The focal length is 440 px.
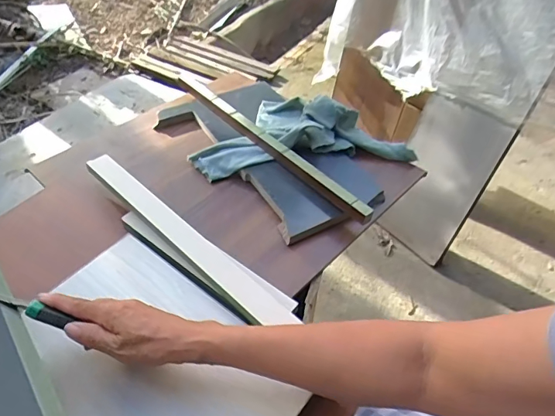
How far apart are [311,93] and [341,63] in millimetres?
473

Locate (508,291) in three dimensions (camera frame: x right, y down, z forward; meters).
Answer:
(0.684, 0.245, 1.320)

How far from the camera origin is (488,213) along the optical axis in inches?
62.33

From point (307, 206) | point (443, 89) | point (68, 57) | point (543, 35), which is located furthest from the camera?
point (68, 57)

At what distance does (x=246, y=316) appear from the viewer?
49.1cm

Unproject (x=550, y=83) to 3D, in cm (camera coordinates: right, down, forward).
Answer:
(67.6, -31.0, 109.0)

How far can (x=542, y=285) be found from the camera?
135.6 cm

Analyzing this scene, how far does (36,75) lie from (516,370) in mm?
2511

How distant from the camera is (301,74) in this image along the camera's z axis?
7.966 feet

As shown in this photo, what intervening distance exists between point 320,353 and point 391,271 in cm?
103.0

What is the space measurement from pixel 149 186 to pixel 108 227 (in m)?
0.080

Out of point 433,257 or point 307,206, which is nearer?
point 307,206

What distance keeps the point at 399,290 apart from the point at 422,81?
25.92 inches

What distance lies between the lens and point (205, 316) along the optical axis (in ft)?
1.659

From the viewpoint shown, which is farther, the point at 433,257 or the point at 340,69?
the point at 340,69

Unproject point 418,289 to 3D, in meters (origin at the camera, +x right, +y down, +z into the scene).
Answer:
(0.415, 0.240, 1.313)

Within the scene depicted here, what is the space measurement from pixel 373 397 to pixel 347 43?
1.564 m

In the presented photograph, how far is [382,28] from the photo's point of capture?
65.11 inches

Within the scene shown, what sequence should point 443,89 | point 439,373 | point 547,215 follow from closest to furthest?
point 439,373, point 443,89, point 547,215

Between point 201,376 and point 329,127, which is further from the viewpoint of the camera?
point 329,127

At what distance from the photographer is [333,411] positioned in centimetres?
43.4

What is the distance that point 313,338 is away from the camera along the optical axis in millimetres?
394

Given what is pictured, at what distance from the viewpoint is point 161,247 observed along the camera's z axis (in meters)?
0.562
